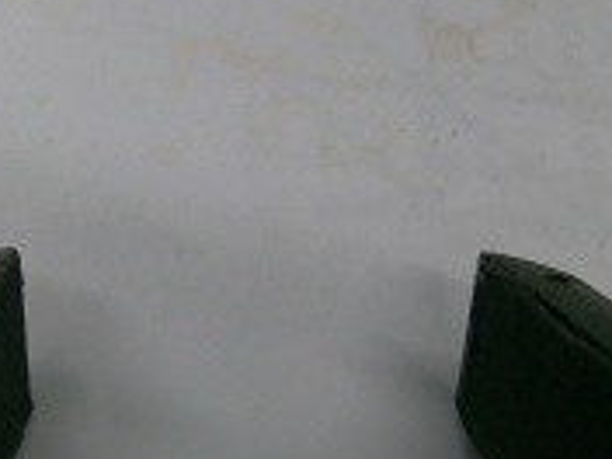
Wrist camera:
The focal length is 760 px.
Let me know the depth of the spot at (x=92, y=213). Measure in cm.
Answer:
~11.8 centimetres
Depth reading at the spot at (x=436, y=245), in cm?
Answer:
~12.4 centimetres
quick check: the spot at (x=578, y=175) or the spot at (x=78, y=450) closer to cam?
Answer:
the spot at (x=78, y=450)
